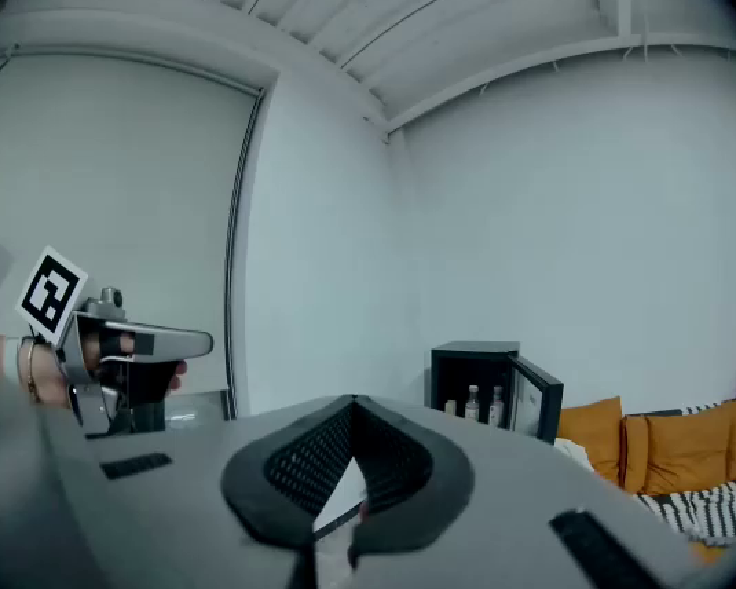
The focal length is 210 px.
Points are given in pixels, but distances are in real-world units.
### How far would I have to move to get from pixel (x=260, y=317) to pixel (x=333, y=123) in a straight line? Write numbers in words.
One hundred twenty-three centimetres.

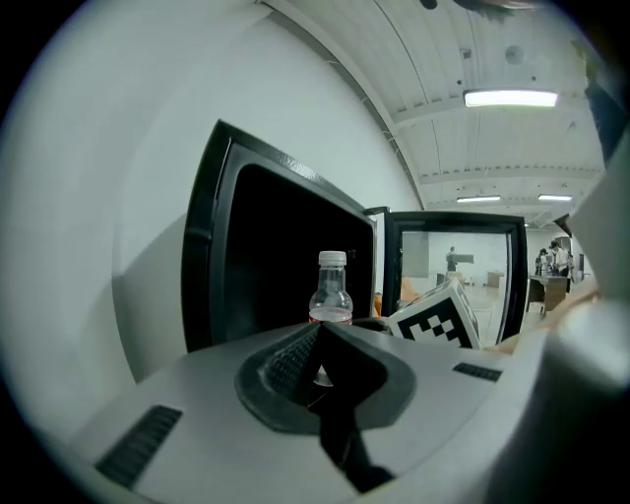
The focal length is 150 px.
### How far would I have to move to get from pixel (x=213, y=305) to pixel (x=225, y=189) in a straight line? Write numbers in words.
Ten centimetres.

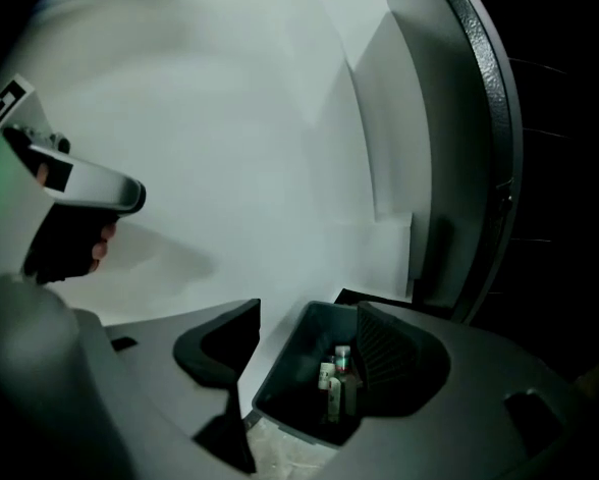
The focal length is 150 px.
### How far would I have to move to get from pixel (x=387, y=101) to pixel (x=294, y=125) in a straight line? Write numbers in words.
Twenty-seven centimetres.

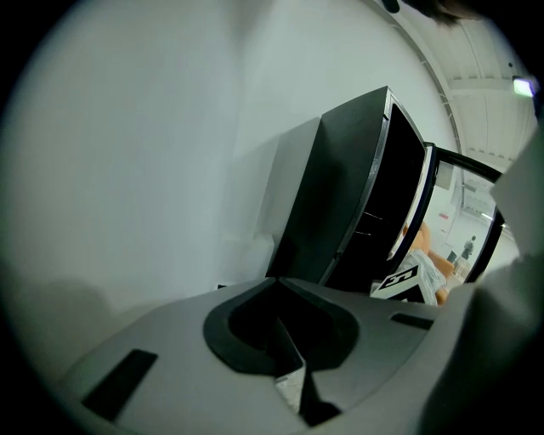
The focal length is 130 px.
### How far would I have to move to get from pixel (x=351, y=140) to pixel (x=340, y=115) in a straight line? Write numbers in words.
Fifteen centimetres.

